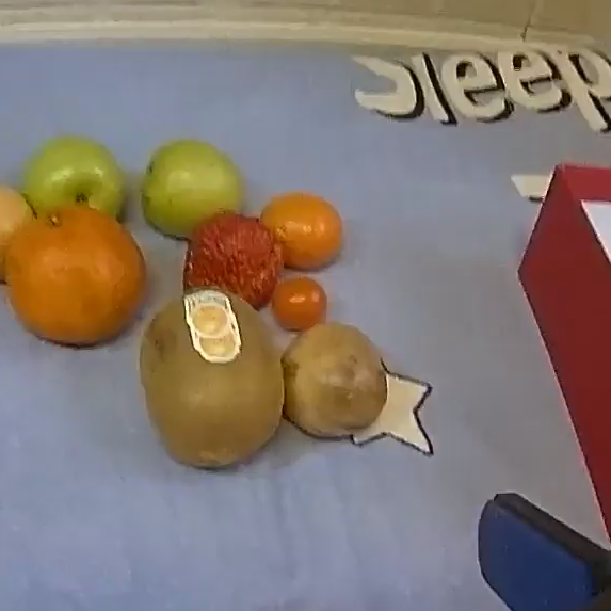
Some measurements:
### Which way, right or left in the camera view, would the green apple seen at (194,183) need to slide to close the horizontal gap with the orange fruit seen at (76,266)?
left

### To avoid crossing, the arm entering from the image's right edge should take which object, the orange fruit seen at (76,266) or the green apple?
the green apple

